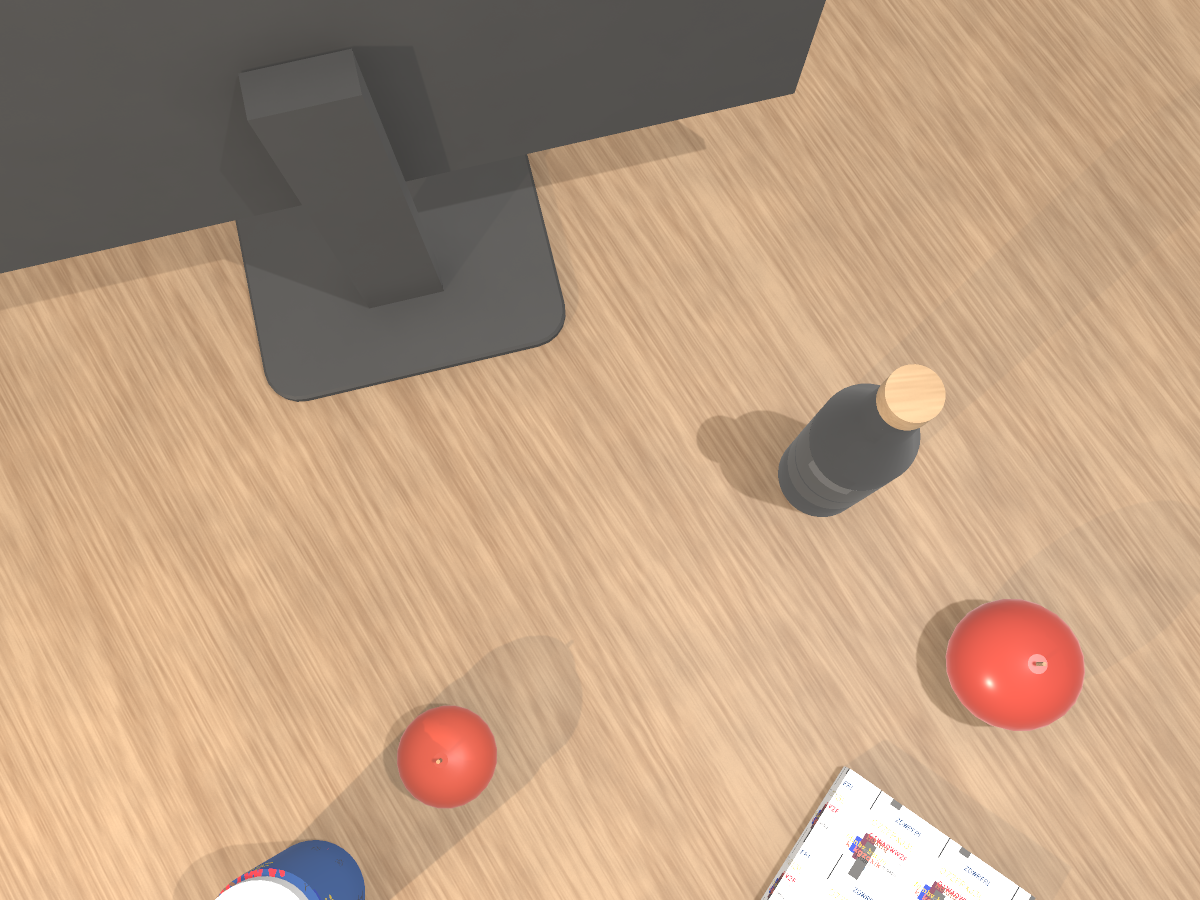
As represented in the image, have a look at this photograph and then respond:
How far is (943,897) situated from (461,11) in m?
0.595

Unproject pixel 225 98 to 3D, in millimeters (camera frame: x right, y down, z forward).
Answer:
(-185, -173, 525)

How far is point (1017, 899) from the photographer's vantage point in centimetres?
67.8

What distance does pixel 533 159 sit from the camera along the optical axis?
80.0cm

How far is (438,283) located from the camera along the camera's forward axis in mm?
752

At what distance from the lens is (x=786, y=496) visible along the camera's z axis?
74.5 centimetres

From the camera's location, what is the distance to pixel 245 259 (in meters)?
0.773

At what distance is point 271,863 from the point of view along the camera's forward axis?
24.29 inches

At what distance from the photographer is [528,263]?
773 millimetres

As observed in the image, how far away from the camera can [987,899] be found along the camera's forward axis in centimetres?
67.8

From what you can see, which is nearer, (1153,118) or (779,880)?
(779,880)

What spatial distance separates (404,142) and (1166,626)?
1.952 feet

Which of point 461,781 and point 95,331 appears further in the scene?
point 95,331

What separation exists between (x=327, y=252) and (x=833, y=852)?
54.0 cm

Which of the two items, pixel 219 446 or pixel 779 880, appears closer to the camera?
pixel 779 880

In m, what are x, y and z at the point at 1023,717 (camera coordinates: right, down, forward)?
(0.261, 0.165, 0.657)

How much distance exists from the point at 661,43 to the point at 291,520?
0.405 m

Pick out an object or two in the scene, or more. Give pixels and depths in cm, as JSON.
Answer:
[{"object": "monitor", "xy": [348, 142], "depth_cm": 54.2}]
